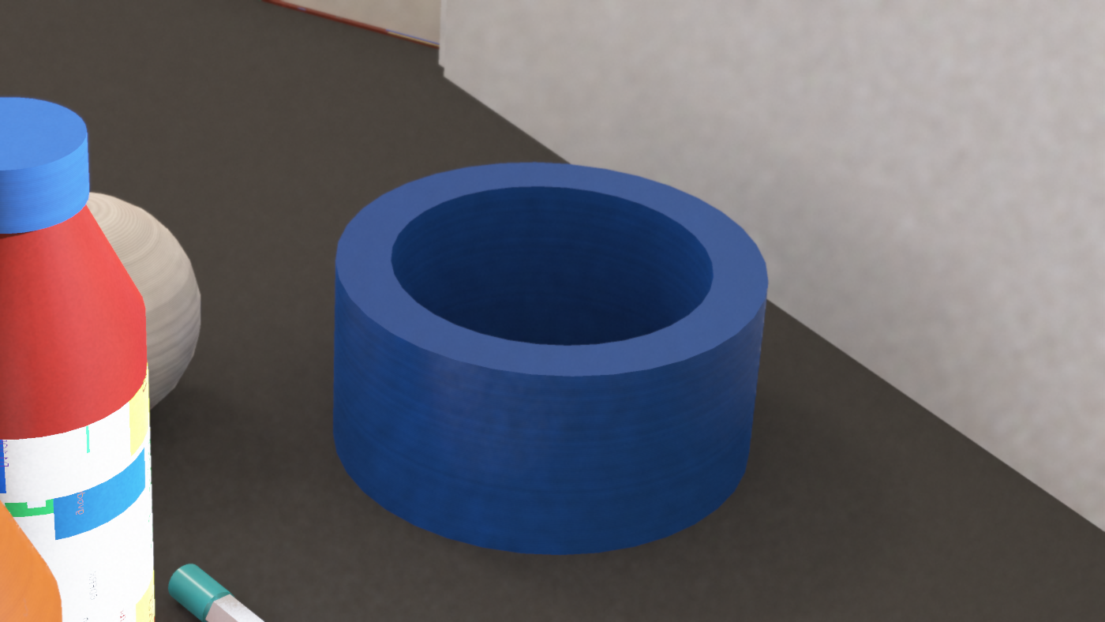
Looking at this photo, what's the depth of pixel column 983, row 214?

616 millimetres

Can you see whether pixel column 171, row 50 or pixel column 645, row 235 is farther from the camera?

pixel column 171, row 50

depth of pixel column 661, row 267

639 millimetres

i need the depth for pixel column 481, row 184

640 millimetres

